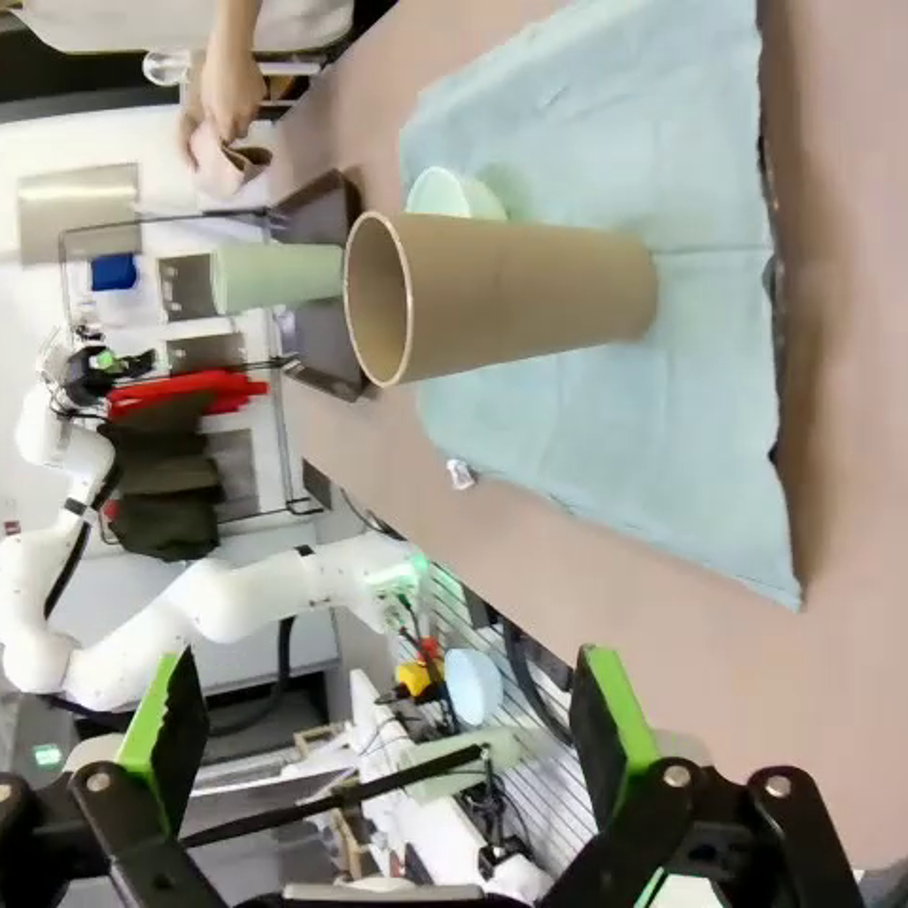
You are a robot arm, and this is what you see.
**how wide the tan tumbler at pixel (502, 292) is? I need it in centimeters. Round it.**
8

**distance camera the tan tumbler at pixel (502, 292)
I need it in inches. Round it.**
12

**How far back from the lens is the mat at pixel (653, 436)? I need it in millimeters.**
375

